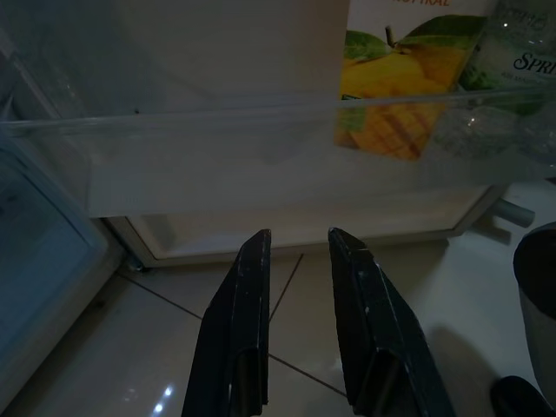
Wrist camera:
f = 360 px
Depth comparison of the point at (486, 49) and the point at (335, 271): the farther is the point at (486, 49).
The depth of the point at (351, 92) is 25 cm.
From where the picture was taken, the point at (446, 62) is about 21 cm away.
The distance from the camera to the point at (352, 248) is 9 cm.
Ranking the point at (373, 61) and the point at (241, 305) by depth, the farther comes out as the point at (373, 61).
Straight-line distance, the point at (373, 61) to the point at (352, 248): 17 cm.
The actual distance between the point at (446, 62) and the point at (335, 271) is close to 18 cm.
